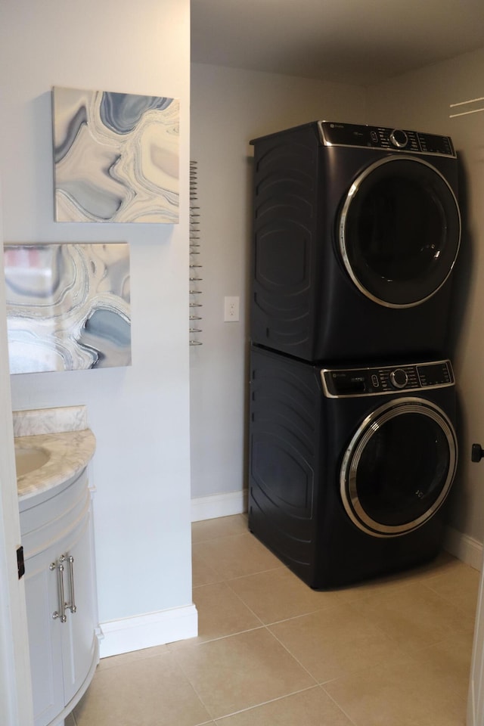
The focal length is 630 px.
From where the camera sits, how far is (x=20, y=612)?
108cm

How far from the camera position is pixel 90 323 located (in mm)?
2021

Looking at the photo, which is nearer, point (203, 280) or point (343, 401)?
point (343, 401)

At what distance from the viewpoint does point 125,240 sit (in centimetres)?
206

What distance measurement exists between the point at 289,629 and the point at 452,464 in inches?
39.2

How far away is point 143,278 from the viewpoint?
6.91ft

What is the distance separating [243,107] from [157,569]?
2206 mm

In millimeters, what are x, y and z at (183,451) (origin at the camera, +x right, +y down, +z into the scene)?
(-213, 321, 2277)

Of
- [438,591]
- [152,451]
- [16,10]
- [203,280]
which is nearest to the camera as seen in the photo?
[16,10]

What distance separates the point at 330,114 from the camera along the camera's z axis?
3.33m

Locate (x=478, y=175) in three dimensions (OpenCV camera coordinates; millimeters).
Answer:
(1019, -807, 2699)

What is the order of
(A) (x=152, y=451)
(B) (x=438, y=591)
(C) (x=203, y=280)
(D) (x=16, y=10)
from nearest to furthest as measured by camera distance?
(D) (x=16, y=10) < (A) (x=152, y=451) < (B) (x=438, y=591) < (C) (x=203, y=280)

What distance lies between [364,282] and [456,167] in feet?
2.24

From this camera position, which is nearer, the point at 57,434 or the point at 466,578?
the point at 57,434

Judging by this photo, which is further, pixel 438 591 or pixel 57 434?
pixel 438 591

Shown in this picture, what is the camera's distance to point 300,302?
8.55 feet

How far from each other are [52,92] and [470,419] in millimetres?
2160

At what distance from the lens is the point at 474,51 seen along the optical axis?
2730 mm

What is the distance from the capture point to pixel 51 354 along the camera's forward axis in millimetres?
1979

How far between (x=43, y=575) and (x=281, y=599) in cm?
123

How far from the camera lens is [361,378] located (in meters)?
2.53

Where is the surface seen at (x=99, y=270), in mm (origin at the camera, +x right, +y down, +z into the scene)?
(-457, -297, 2006)

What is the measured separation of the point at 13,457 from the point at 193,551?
214 centimetres
